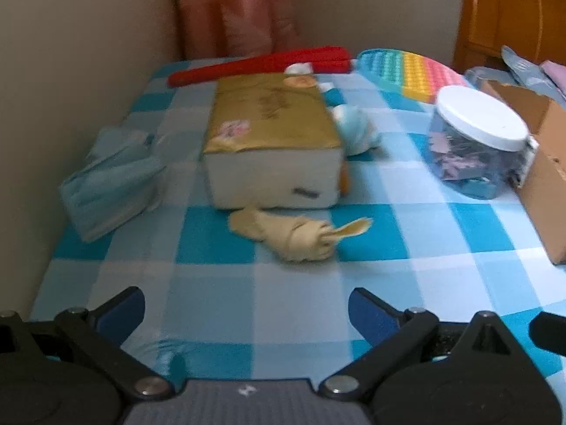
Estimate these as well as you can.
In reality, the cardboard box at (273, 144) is 9.4 cm wide.
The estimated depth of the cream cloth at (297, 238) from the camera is 20.0 cm.
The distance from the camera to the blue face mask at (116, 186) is 22.3 cm.
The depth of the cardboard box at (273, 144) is 21.1 cm.
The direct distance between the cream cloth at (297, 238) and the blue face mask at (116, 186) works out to 13.4 cm.
